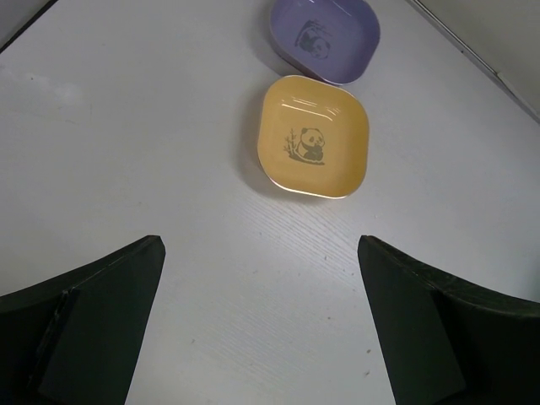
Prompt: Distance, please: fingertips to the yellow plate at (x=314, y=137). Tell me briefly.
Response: Around 12 inches to the yellow plate at (x=314, y=137).

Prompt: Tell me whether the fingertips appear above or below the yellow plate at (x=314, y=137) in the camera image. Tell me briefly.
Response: In the camera image, the fingertips are below the yellow plate at (x=314, y=137).

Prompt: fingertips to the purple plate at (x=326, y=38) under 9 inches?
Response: no

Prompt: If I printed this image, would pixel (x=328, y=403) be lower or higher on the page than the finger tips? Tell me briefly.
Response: Pixel (x=328, y=403) is lower in the image.

